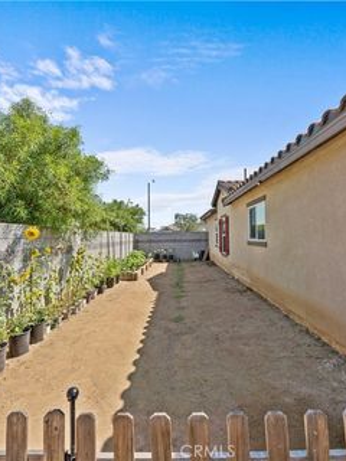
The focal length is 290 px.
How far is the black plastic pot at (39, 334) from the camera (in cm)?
424.2
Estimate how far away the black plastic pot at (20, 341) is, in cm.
377.7
